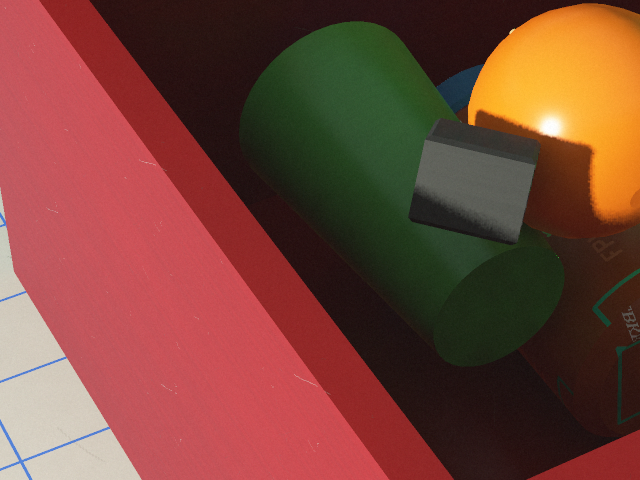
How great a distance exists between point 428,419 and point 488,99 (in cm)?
13.7

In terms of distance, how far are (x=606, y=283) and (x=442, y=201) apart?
0.097 meters

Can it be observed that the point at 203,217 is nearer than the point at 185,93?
Yes

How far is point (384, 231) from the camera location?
2.025 feet

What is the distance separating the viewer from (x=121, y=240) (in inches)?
22.89

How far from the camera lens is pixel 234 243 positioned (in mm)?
499

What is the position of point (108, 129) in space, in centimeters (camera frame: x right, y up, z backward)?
(-5.8, 3.0, -55.3)

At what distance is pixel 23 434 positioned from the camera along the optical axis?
679mm

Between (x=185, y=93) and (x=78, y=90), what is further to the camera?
(x=185, y=93)

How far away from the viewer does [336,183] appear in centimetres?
63.3

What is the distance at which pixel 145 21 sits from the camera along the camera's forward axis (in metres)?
0.676

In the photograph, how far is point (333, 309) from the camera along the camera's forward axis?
71.6 centimetres

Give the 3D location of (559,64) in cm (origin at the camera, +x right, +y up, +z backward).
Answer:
(6.8, 5.0, -57.4)

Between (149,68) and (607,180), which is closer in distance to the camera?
(607,180)

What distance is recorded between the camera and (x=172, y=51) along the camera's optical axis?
690mm

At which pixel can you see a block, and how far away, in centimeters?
(474, 181), 55.1 centimeters

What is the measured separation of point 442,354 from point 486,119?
0.076m

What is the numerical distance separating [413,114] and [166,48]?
10.0 centimetres
